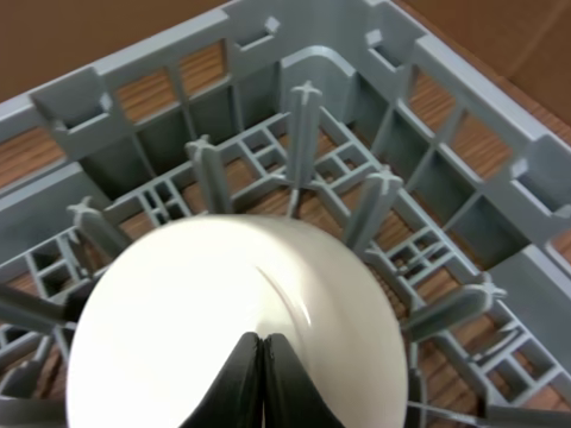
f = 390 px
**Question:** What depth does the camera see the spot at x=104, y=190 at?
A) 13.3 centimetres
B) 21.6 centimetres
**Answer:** B

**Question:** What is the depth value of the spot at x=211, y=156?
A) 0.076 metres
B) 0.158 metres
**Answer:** B

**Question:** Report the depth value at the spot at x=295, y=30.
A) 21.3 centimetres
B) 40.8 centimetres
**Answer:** A

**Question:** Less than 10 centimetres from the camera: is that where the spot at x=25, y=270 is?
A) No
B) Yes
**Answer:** A

